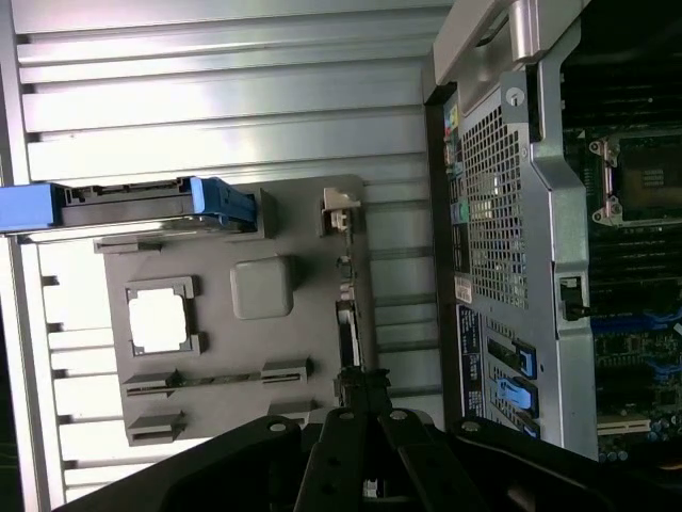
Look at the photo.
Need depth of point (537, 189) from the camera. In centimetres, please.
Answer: That's 19.4 centimetres.
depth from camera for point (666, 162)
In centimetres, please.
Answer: Roughly 33.4 centimetres.
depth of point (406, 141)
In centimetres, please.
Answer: Estimated at 35.0 centimetres.
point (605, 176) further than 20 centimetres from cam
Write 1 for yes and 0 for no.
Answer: 1
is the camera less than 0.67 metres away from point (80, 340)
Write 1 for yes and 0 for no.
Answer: 1
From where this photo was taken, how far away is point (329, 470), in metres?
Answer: Roughly 0.080 metres from the viewpoint.
